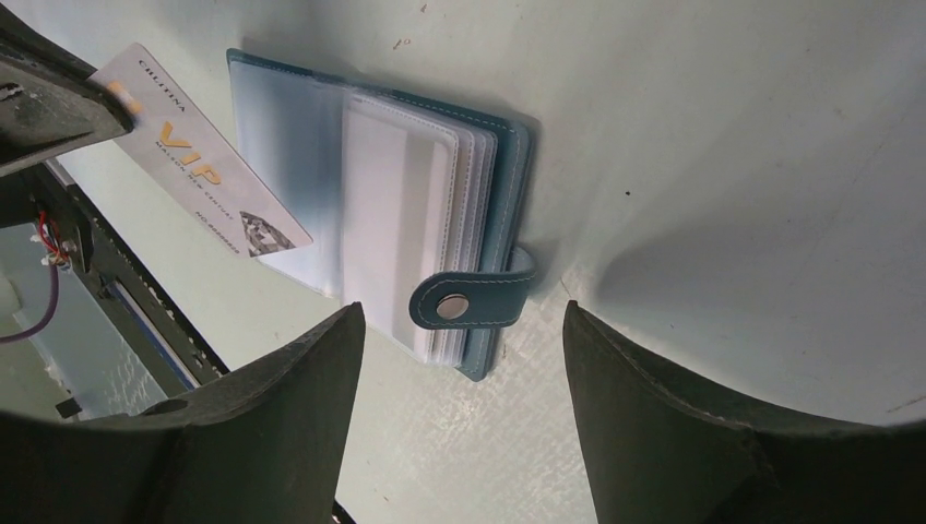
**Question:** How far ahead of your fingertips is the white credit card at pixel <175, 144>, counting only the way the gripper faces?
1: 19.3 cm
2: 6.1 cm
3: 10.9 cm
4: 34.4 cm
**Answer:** 2

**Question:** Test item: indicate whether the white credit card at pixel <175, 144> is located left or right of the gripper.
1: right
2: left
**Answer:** 2

